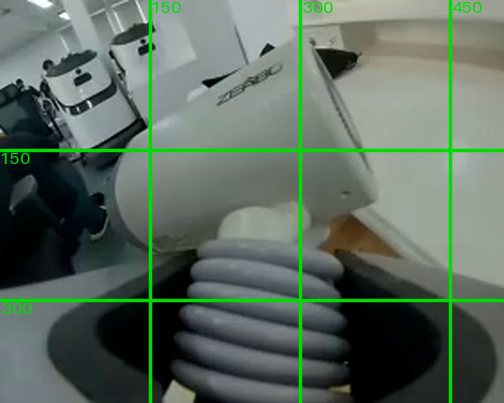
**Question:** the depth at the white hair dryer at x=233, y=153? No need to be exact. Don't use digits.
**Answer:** Ninety-six millimetres

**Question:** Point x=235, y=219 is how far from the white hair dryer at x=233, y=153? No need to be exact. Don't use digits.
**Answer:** Twenty-five millimetres

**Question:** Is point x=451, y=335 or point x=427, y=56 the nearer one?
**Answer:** Point x=451, y=335

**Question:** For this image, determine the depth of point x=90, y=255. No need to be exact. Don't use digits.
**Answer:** One thousand five hundred thirty-nine millimetres

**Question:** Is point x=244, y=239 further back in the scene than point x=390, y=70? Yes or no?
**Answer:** No

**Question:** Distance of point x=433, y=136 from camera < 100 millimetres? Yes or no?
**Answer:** No

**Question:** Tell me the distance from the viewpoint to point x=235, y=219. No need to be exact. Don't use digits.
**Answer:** One hundred three millimetres

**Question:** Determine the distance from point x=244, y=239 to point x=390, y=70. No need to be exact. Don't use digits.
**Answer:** Four hundred thirty-one millimetres

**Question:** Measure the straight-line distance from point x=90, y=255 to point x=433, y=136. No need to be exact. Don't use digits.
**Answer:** One thousand seven hundred seventy-six millimetres

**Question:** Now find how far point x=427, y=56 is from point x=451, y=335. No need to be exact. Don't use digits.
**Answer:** Four hundred ninety-two millimetres

